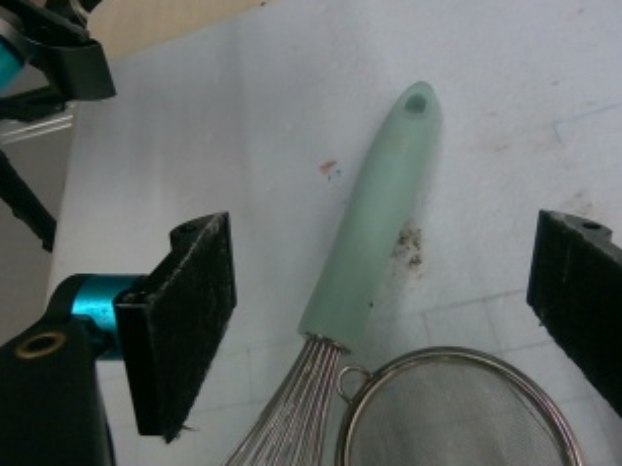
the pale green handle measured width (millimeters)	23
the strainer near <448, 410> / the pale green handle near <335, 319> distance (millimeters)	53
